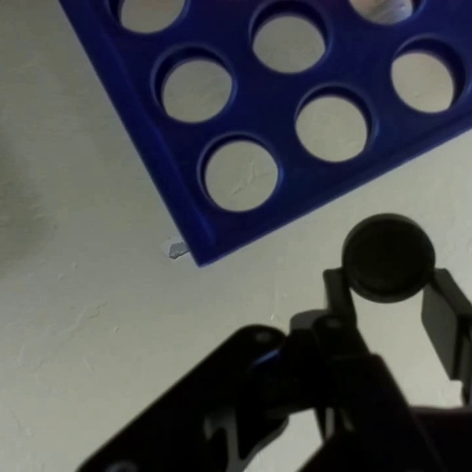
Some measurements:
Query: For a two-finger grasp, how wide is the dark disc at pixel 389,256? Answer in cm. Leave out the unit.
Result: 3.2
Query: Please report the distance between the lens and the dark disc at pixel 389,256. Answer in cm. Leave out the unit.
Result: 16.9
